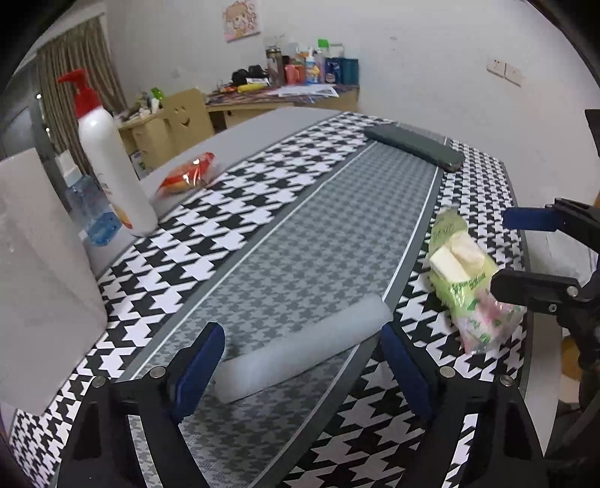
(1) Looking at this photo, would you say the houndstooth cloth at [330, 233] is nearer to the camera than the bench at [244, 131]? Answer yes or no.
Solution: Yes
(2) Which lies at a shorter distance from the camera: pixel [240, 401] or pixel [204, 319]?
Solution: Pixel [240, 401]
(3) Less than 170 millimetres from the camera: is that where the foam roll at [300, 349] is? Answer yes or no.
Solution: Yes
(4) Of pixel [420, 259] and pixel [262, 400], which is a longer way from the camera?
Solution: Pixel [420, 259]
(5) Given pixel [131, 220] and pixel [392, 351], return the one closer to the camera.
Solution: Pixel [392, 351]
(6) What's the depth to pixel [133, 352]? (Unit: mm)
Solution: 126 millimetres
